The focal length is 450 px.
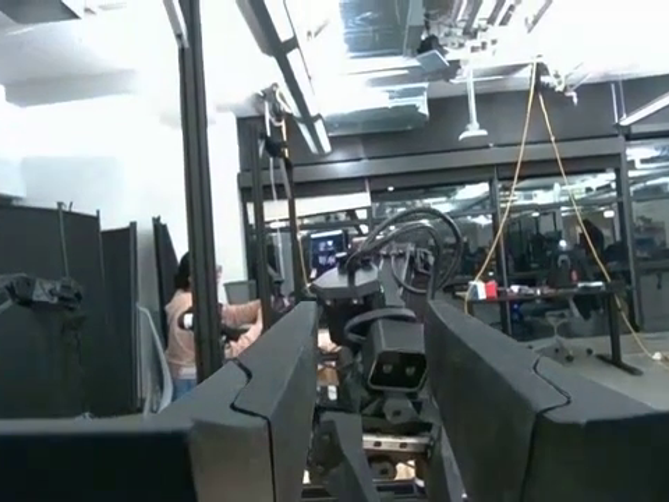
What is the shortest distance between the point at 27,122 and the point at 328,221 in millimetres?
2893

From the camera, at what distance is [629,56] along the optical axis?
3.96 meters

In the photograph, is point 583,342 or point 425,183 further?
point 425,183

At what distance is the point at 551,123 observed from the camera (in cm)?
454.9

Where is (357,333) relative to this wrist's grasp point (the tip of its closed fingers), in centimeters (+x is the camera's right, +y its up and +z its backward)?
(0.8, -5.2, -27.0)

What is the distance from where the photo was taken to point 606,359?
13.032 feet

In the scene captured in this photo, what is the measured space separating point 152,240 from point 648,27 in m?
4.33

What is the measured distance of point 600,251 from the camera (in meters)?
4.45

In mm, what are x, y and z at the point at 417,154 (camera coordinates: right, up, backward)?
(882, 1031, -4801)

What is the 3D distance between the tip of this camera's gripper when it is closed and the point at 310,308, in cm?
2.0

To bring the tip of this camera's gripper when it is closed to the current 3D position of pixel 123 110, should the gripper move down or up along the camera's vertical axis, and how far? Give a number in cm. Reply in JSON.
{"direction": "up", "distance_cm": 116.4}

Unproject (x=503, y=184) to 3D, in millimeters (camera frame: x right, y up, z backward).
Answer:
(1753, 687, -4662)

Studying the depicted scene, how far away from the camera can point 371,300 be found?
385 millimetres

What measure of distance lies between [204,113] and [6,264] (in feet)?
8.18

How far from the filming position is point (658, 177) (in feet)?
14.67

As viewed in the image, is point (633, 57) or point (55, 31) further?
point (633, 57)

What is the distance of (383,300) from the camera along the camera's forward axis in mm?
383

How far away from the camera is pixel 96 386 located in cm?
327.4

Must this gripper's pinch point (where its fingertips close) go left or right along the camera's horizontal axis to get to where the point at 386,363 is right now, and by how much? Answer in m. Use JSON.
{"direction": "right", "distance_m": 0.028}

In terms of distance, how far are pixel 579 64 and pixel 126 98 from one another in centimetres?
397.5

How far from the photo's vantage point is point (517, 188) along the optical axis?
4.62 meters

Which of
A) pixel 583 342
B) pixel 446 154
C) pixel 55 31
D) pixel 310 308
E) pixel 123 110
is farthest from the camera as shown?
pixel 446 154

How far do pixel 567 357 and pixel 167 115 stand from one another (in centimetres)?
416.7

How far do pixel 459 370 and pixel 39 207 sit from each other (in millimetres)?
3436

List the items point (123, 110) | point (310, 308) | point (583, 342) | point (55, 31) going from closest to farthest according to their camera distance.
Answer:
point (310, 308), point (55, 31), point (123, 110), point (583, 342)

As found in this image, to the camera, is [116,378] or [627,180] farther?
[627,180]

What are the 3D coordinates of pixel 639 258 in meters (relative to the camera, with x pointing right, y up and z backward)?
(3.057, -0.077, -4.489)
